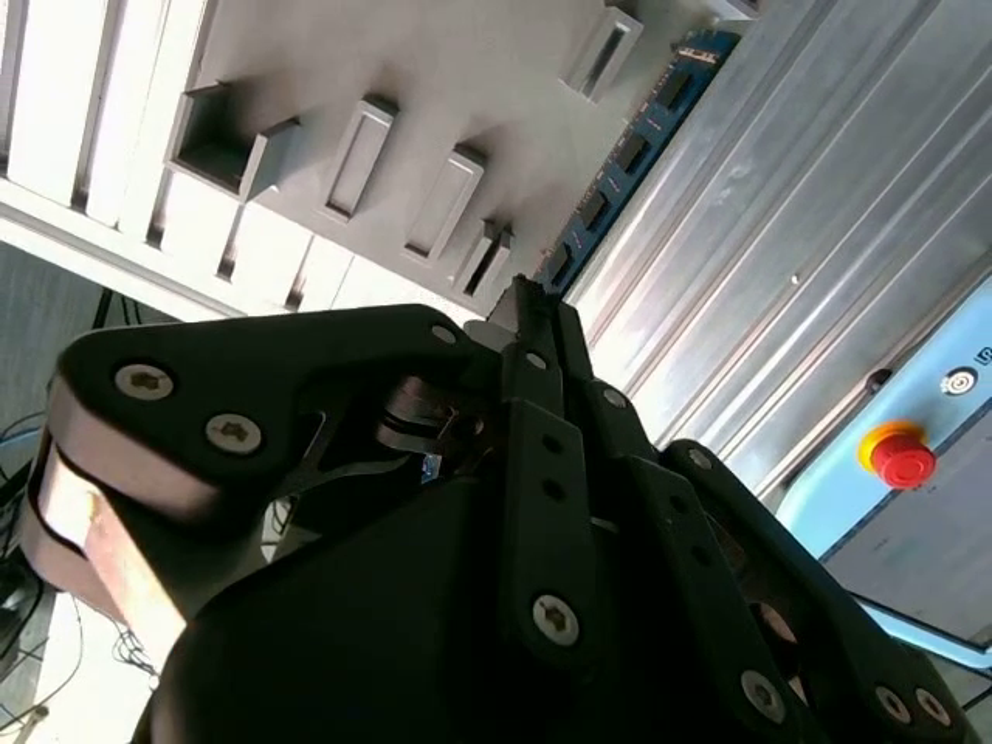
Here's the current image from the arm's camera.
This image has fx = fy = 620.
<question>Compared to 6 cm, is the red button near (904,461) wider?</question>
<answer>no</answer>
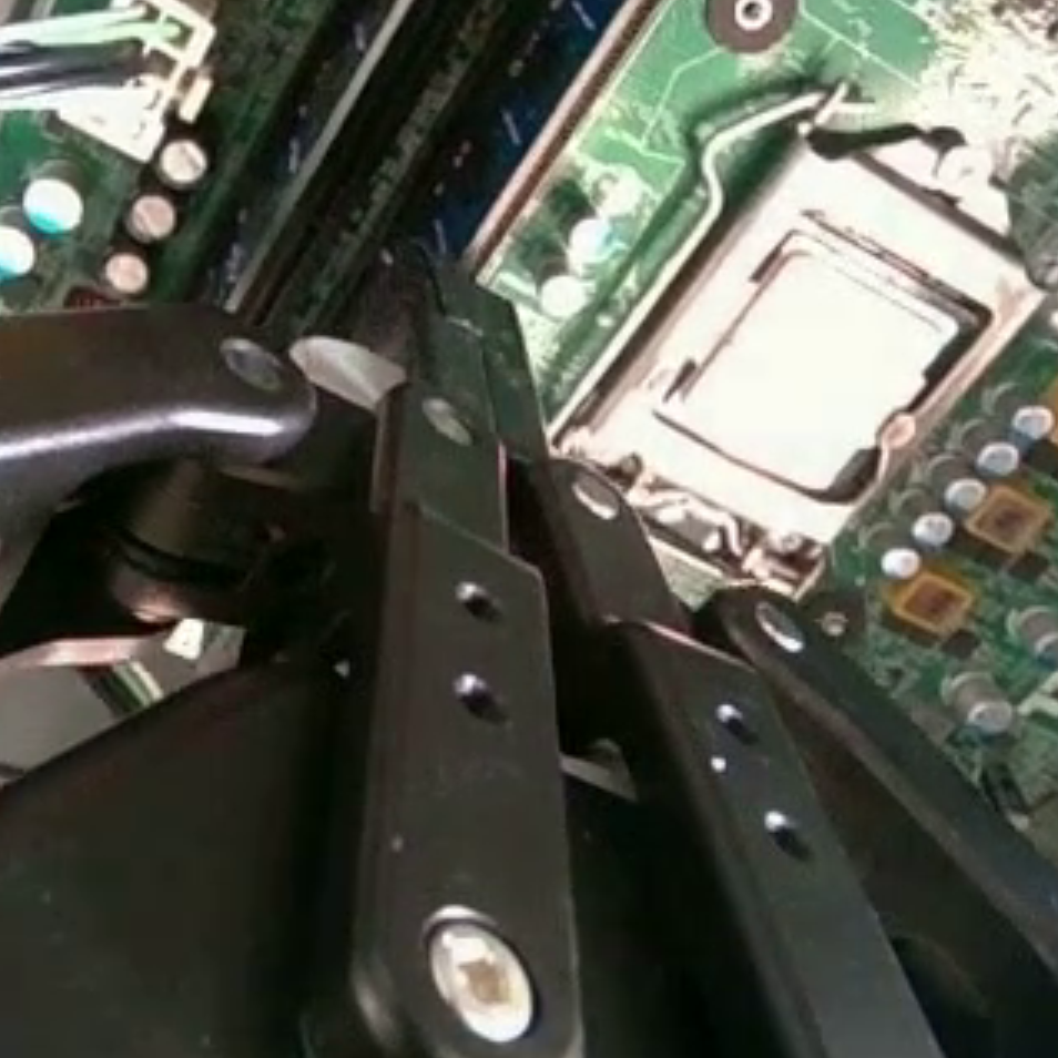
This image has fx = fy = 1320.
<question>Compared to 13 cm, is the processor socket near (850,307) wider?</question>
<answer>no</answer>
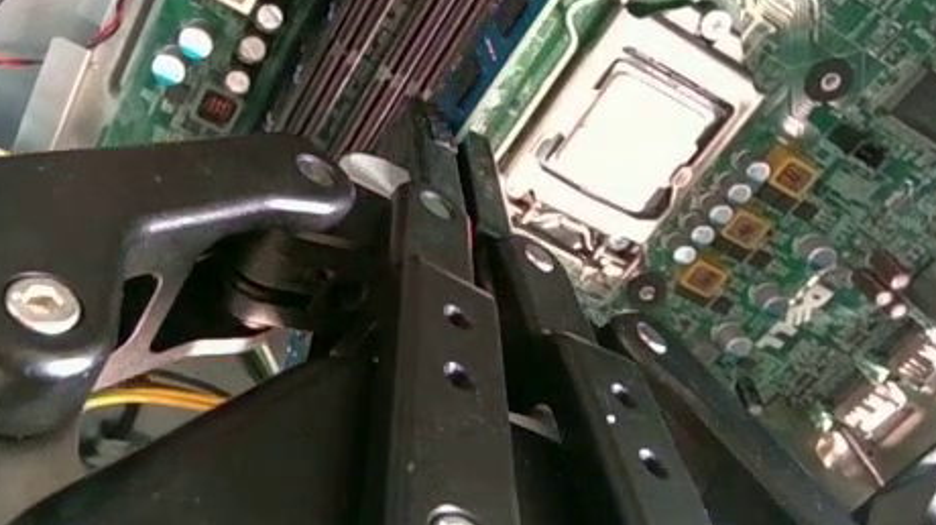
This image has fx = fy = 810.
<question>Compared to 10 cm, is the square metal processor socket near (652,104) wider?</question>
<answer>no</answer>
